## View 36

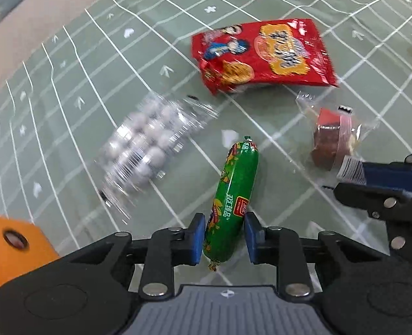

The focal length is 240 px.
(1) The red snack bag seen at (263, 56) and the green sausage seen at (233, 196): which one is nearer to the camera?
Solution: green sausage
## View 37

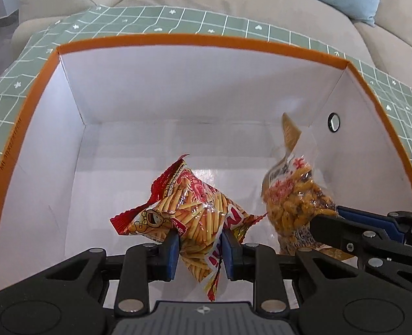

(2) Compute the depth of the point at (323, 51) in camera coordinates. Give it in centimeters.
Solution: 44.9
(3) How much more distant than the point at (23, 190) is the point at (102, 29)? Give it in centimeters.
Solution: 26.4
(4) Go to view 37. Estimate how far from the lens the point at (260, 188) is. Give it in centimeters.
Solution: 24.8
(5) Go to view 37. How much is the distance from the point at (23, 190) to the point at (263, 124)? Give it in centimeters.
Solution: 26.0
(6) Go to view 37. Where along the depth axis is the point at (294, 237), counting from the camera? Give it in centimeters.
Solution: 16.9
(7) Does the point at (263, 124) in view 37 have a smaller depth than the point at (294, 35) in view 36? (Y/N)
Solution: N
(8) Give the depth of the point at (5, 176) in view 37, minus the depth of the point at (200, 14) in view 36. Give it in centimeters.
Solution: -13.6
